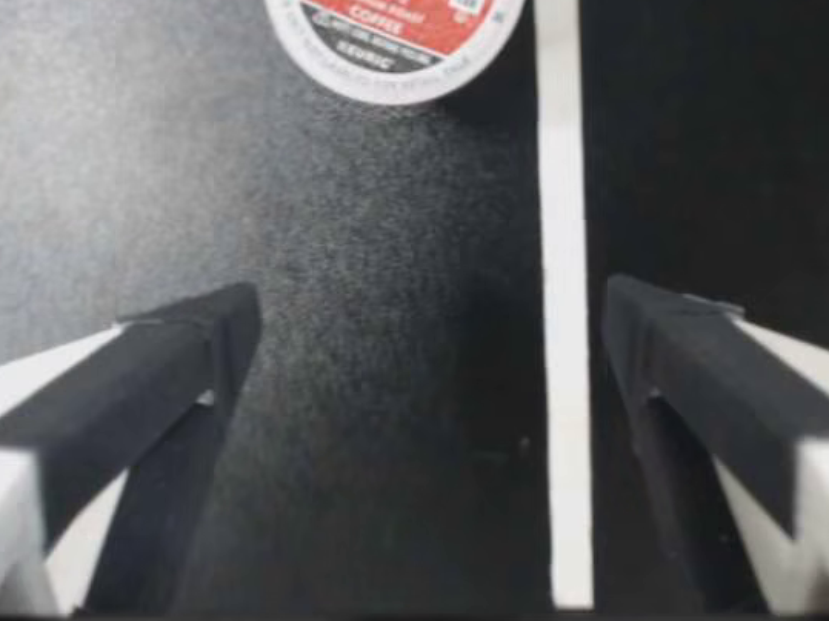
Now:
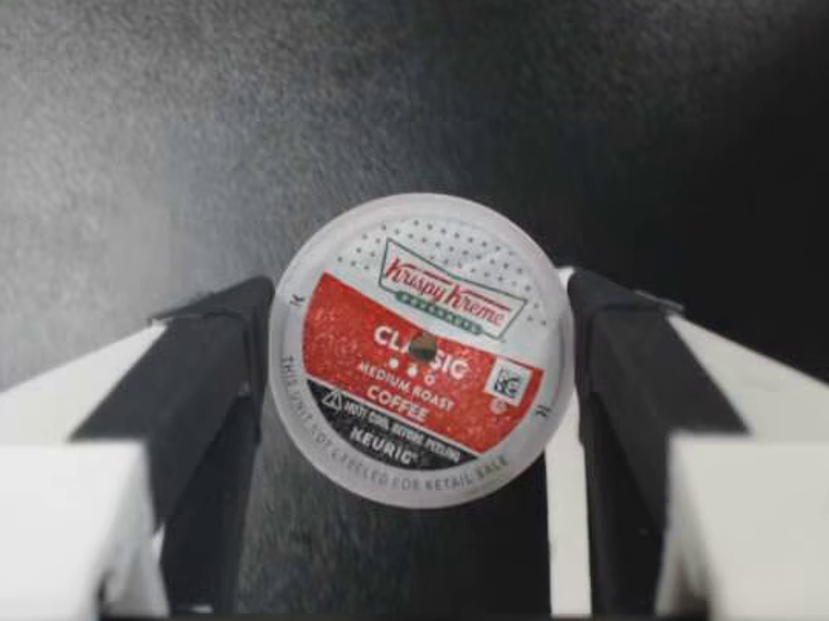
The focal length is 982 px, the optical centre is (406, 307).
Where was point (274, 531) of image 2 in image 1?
[259, 262]
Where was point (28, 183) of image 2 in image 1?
out of view
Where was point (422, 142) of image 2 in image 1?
out of view
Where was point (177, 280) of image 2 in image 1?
out of view
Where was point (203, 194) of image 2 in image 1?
out of view
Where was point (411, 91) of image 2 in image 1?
out of view
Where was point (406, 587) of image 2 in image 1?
[399, 318]
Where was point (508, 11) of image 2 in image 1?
out of view
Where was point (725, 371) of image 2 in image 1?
on the gripper
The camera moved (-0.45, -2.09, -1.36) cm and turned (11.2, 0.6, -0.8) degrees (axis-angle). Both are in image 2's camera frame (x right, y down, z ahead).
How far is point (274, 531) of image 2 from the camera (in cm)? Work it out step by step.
Match in image 1: (259, 262)
Lens distortion: small
Corrected for the turn = (259, 262) rotated by (-11.2, -0.6, 0.8) degrees = (246, 453)
Disparity in y = 453 − 531 = -78 px
Pixels from centre = 453 − 307 = 146 px
Depth = (focal length × move down − pixels from centre × move ahead) / disparity = (982 × (-2.09) − 146 × (-1.36)) / (-78) = (-2052.38 − (-198.56)) / (-78) = -1853.82 / (-78) = 23.8 cm
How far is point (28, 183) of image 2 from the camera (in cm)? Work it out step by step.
Match in image 1: out of view, so can't triangulate
Depth by eye ≈ 25.1 cm
